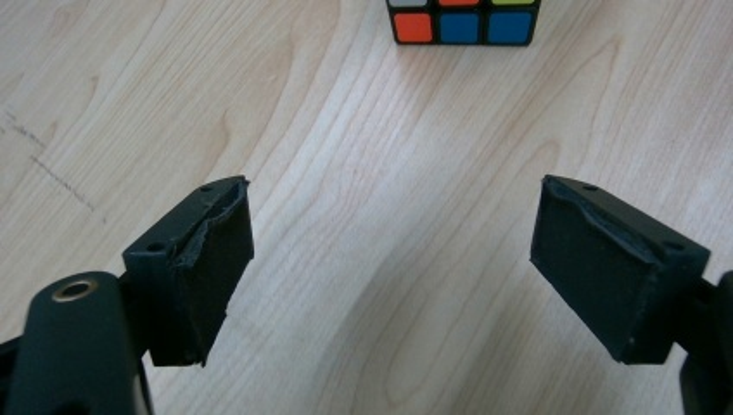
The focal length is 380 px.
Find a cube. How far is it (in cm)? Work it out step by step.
Position in the image: (462, 19)
Edge pixels: (391, 23), (535, 23)
Size in the image = 535 - 391 = 144 px
Actual size ≈ 5.6 cm
Depth = focal length · actual size / size in the image = 380 · 5.6 / 144 = 14.8 cm
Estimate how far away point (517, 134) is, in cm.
13.8
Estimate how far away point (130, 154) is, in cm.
18.3
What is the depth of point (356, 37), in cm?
17.4
